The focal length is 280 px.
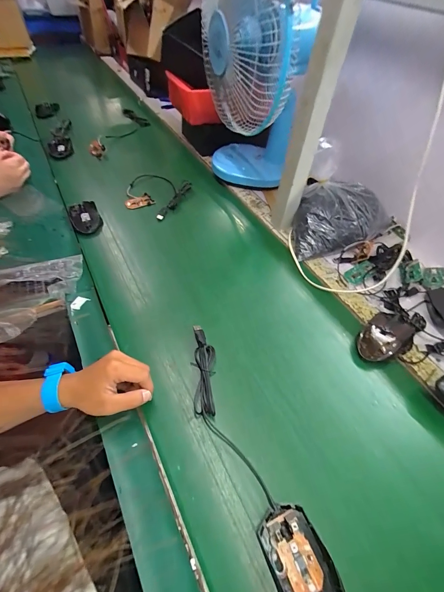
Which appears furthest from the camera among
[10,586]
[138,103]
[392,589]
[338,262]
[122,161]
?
[138,103]

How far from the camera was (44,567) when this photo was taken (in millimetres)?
409

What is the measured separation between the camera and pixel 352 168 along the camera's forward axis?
682mm

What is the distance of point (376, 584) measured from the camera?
0.313 meters

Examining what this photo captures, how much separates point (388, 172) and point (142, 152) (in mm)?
702

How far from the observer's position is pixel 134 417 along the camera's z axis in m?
0.389

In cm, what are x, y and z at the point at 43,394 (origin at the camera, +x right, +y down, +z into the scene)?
(-23.4, 12.9, 37.3)

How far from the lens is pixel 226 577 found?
30.6cm

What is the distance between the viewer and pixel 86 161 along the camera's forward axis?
0.861 meters

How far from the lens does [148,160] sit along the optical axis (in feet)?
2.890

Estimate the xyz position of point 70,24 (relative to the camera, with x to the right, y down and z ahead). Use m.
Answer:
(-0.817, -1.470, 1.535)

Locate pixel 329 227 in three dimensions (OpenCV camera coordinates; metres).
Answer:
(0.225, -0.143, 0.595)

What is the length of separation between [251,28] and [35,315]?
2.062ft

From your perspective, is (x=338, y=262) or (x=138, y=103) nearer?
(x=338, y=262)

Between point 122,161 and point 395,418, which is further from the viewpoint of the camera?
point 122,161

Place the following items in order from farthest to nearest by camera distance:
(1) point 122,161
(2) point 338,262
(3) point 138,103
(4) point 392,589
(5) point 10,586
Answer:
1. (3) point 138,103
2. (1) point 122,161
3. (2) point 338,262
4. (5) point 10,586
5. (4) point 392,589

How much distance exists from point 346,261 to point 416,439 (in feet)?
1.165

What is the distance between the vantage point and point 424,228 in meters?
0.578

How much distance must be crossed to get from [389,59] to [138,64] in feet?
3.542

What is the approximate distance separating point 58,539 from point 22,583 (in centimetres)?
5.6

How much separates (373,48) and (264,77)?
20.8 cm

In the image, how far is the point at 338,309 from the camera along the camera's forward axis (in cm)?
63.2

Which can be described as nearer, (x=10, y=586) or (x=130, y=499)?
(x=130, y=499)
